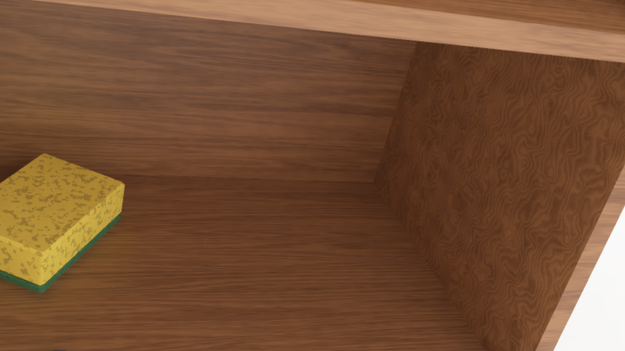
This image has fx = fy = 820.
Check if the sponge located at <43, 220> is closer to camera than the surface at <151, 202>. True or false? True
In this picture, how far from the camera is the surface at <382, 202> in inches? 29.5
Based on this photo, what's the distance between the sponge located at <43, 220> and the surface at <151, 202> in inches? 4.8
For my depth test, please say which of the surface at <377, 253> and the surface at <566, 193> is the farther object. surface at <377, 253>
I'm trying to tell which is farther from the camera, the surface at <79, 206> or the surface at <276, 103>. surface at <276, 103>
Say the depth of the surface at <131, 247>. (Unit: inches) 23.9
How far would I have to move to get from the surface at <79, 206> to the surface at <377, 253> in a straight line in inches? 9.5
